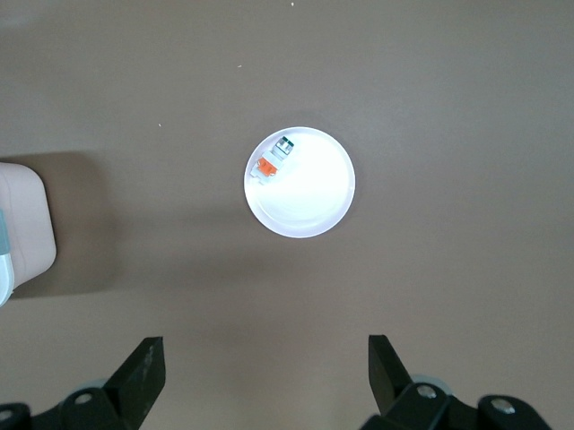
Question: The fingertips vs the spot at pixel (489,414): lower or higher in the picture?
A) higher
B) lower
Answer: A

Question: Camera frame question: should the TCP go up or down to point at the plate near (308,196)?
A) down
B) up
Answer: B

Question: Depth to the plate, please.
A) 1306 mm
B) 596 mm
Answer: B

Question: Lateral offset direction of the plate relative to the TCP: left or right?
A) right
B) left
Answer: A

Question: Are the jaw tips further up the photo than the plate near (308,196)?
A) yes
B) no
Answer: B

